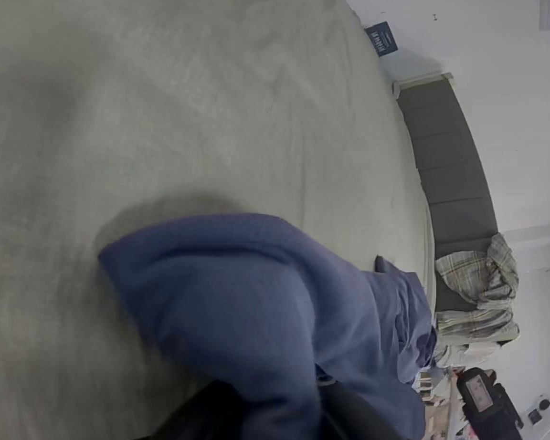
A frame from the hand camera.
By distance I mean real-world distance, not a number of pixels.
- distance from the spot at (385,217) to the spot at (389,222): 3 cm
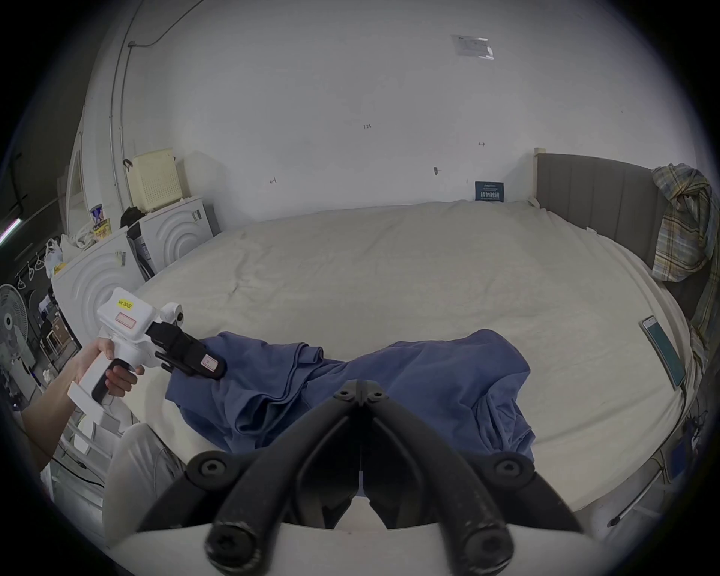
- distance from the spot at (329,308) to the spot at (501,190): 118 cm
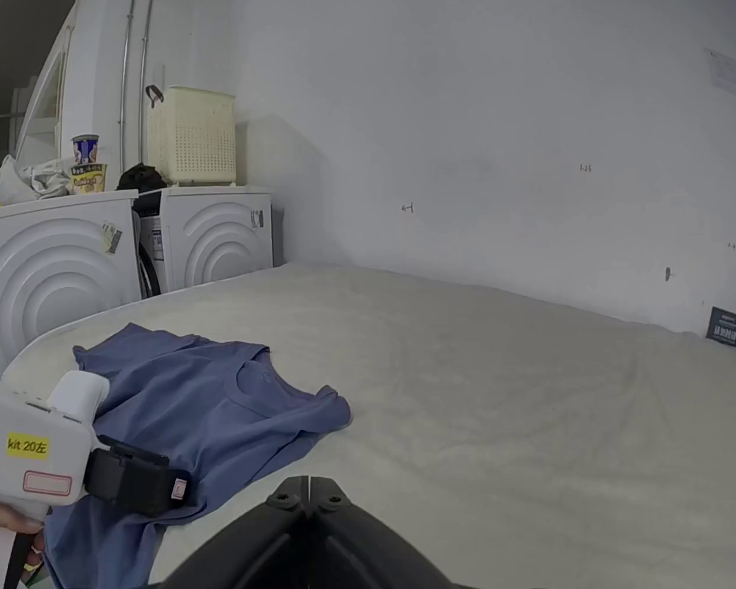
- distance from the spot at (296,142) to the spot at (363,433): 144 cm
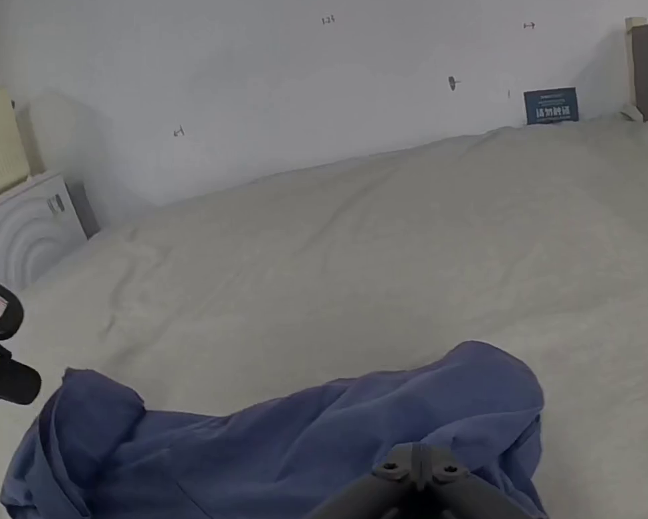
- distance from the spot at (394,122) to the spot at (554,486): 114 cm
